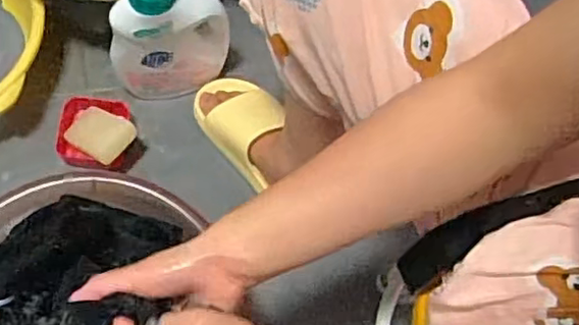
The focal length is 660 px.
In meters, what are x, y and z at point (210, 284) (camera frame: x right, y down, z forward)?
(-0.058, 0.089, 0.483)

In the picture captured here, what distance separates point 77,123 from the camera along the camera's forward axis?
0.836 m

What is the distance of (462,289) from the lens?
1.625 ft

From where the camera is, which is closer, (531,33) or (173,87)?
(531,33)

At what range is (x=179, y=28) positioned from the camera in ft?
2.482

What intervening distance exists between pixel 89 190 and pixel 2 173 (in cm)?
18.8

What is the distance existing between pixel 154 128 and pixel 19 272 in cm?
28.5

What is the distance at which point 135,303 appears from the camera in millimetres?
484

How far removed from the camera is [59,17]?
3.039ft

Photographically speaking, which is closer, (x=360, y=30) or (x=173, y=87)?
(x=360, y=30)

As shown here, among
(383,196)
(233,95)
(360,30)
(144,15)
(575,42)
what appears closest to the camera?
(575,42)

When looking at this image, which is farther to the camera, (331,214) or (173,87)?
(173,87)

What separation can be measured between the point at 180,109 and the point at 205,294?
46.9 cm

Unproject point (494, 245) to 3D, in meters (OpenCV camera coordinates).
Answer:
(0.143, 0.057, 0.488)

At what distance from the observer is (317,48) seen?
1.771 ft

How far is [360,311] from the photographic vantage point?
2.556ft

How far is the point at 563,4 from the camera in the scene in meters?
0.394

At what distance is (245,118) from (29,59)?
0.280 m

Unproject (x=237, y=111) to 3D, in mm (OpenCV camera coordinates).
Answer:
(-68, -66, 851)

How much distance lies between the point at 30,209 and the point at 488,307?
0.482 metres

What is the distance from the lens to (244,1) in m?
0.627

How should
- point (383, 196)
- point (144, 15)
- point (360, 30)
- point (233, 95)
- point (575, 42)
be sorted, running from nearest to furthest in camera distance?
1. point (575, 42)
2. point (383, 196)
3. point (360, 30)
4. point (144, 15)
5. point (233, 95)

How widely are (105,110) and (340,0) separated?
17.83 inches
